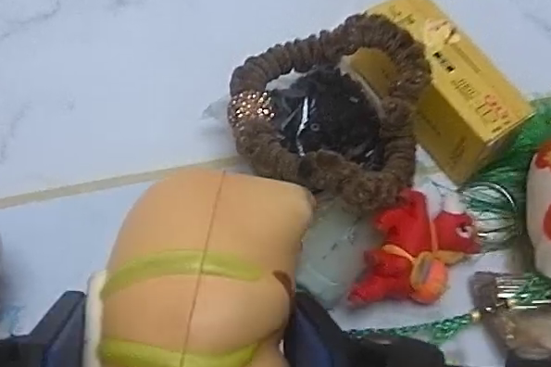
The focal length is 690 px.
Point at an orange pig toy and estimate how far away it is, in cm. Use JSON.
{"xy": [199, 321], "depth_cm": 12.9}
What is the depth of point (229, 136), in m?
0.25
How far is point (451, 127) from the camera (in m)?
0.24
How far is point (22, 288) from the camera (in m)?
0.21
